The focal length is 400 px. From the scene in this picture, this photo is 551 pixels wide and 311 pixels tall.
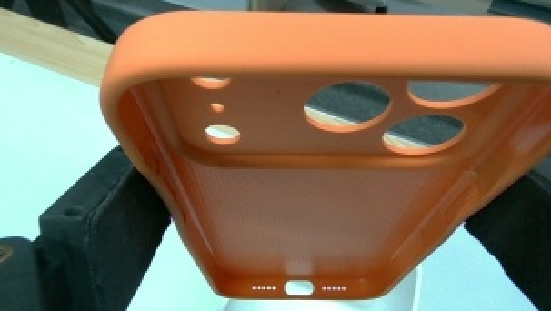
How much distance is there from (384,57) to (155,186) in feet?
0.167

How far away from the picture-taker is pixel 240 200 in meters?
0.094

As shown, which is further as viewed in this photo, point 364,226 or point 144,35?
point 364,226

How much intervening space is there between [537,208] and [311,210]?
47 millimetres

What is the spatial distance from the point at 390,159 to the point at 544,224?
3.0 centimetres

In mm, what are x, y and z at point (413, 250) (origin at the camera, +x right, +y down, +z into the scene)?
(42, 28, 120)

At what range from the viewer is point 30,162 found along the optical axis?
372 mm

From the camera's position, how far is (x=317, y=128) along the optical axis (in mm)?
72

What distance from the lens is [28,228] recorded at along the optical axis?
33.0cm

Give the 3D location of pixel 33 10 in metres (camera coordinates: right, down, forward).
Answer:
(-0.911, -0.549, 1.463)

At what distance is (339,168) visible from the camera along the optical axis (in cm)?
8.0

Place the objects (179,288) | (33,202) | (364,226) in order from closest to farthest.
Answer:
1. (364,226)
2. (179,288)
3. (33,202)

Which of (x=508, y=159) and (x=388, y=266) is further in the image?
(x=388, y=266)

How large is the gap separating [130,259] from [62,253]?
0.016 metres

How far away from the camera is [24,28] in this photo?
0.538 m

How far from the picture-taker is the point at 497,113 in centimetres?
6.7

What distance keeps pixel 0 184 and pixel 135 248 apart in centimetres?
34.9

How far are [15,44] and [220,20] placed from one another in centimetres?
57.8

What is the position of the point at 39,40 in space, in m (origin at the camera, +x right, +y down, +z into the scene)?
(-0.315, -0.153, 0.521)

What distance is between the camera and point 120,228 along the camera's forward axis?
74 mm

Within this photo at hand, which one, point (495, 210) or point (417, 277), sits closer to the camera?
point (495, 210)

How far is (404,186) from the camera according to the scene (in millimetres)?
87

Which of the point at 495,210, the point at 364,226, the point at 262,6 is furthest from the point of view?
the point at 262,6
